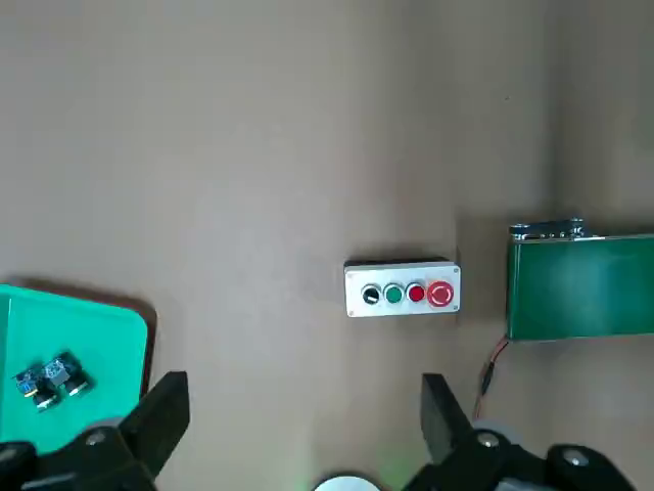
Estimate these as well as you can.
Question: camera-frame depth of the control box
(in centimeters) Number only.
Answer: 58.5

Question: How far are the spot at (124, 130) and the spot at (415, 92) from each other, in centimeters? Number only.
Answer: 45.3

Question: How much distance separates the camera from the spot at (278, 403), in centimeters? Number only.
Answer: 69.8

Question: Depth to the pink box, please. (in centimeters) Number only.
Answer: Not found.

